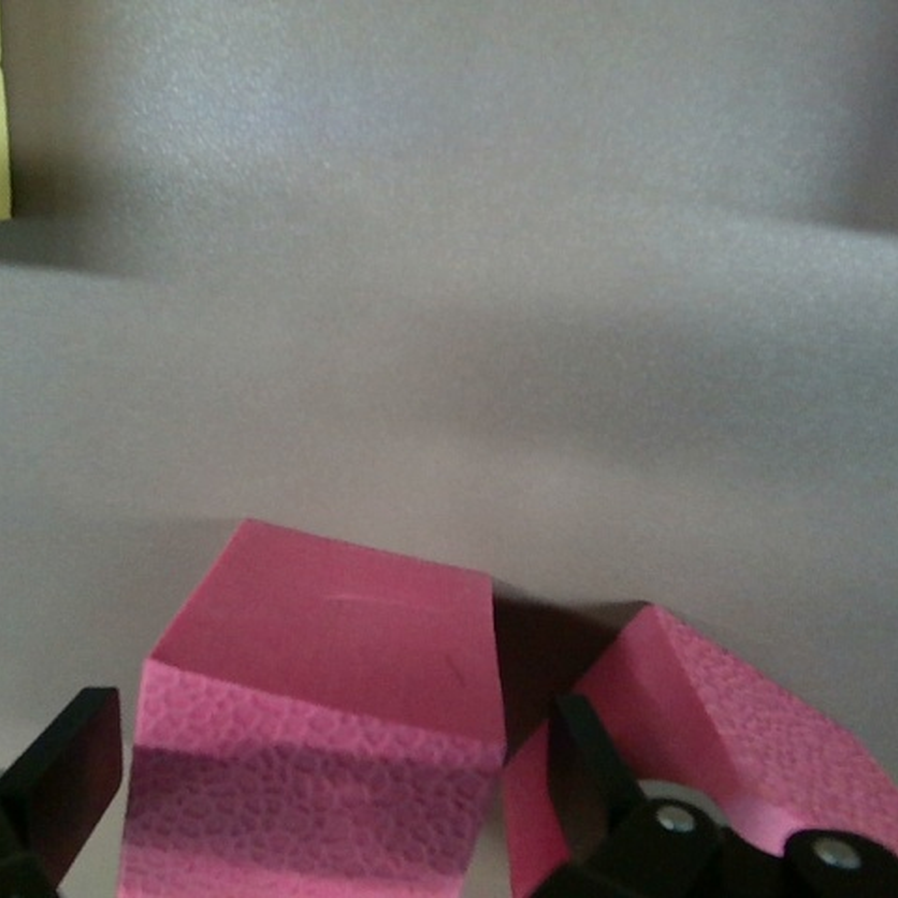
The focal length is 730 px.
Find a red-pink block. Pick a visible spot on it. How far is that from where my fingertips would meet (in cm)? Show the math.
Where the fingertips would meet: at (334, 731), depth ≈ 16.4 cm
Red-pink block: at (318, 747), depth ≈ 11.3 cm
Ahead = object depth − fingertip depth = 11.3 − 16.4 = -5.1 cm
Right of the fingertips ≈ 0.1 cm
Down from the fingertips ≈ -1.7 cm
Straight-line distance = √(ahead² + right² + down²) = √((-5.1)² + 0.1² + (-1.7)²) = 5.4 cm
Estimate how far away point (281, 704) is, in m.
0.111
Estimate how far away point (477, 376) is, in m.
0.155
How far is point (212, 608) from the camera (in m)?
0.129
